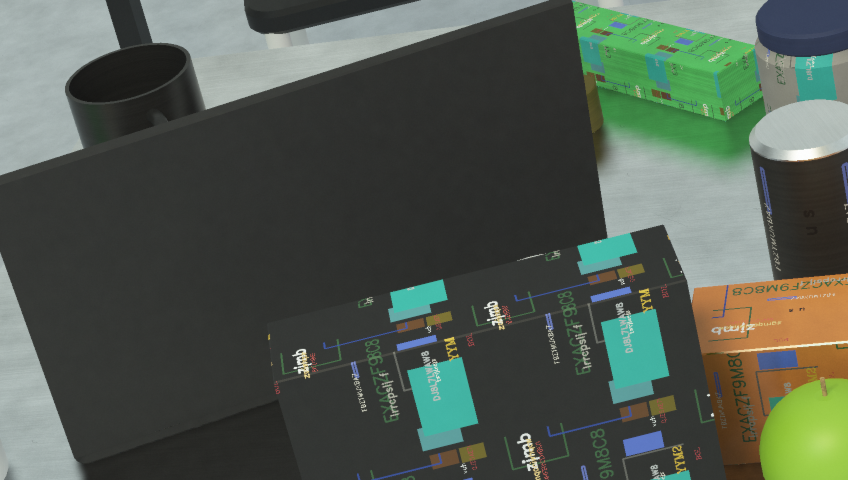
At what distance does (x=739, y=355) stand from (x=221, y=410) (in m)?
0.345

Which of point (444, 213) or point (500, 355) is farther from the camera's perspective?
point (444, 213)

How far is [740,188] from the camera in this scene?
164.2cm

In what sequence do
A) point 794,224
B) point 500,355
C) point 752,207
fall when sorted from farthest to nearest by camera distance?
1. point 752,207
2. point 794,224
3. point 500,355

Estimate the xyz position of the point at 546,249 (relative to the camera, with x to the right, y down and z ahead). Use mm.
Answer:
(73, 6, 1534)

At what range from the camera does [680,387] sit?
1.283 m

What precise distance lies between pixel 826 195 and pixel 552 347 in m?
0.238

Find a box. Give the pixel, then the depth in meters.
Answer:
(667,62), 1.739 meters

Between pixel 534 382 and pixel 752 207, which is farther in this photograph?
pixel 752 207

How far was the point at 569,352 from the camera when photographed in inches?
49.87

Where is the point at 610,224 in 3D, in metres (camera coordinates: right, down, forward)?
(0.119, -0.010, 1.639)

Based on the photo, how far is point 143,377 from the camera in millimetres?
1500

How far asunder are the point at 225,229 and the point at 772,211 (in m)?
0.308

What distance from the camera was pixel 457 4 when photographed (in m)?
3.945

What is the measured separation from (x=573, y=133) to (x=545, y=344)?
25.1cm

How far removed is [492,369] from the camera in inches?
49.86

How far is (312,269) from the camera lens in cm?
148.8

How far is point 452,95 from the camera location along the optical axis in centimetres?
144.2
